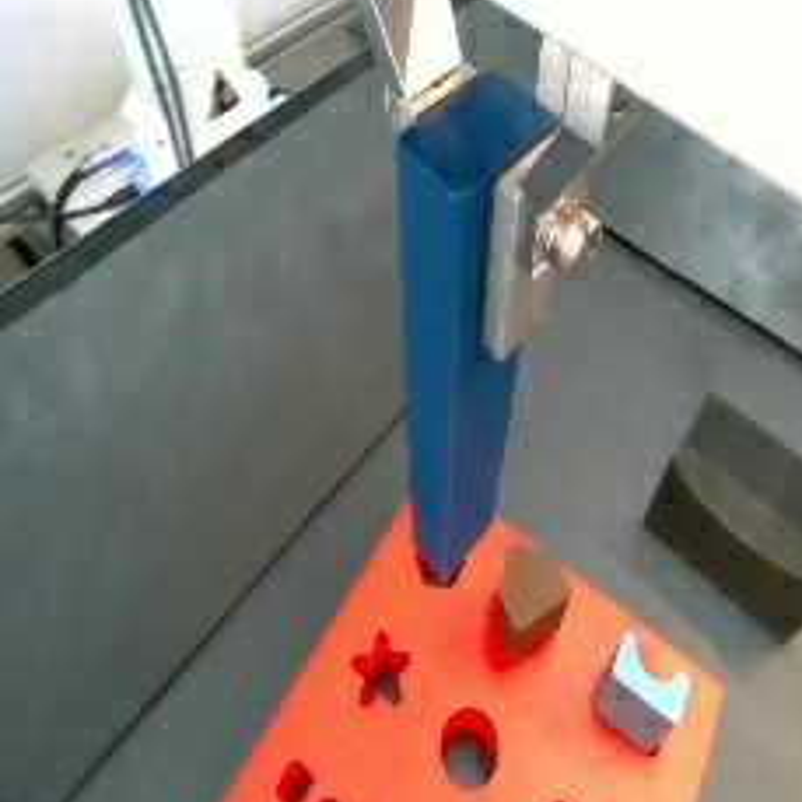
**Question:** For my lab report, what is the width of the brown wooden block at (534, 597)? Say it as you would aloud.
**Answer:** Four centimetres

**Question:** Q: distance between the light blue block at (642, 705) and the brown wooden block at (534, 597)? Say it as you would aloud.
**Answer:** Seven centimetres

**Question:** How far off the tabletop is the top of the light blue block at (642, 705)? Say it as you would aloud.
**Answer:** Ten centimetres

